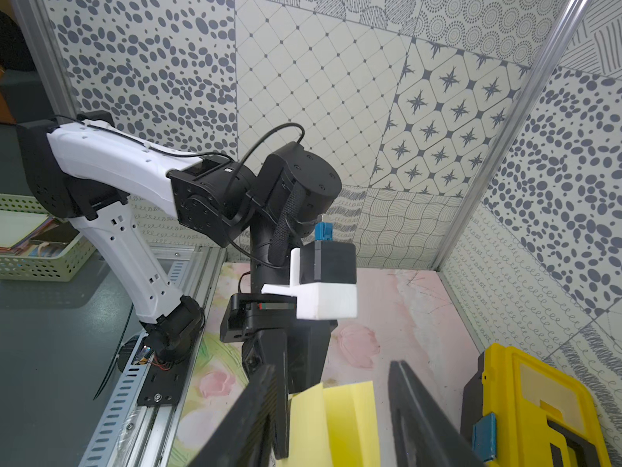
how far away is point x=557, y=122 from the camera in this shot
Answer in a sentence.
It's 53.3 cm away.
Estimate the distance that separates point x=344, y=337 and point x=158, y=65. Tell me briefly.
Roughly 69.8 cm in a straight line.
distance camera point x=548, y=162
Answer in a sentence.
It's 54.7 cm away.
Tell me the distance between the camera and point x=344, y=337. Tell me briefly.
Approximately 66.4 cm.
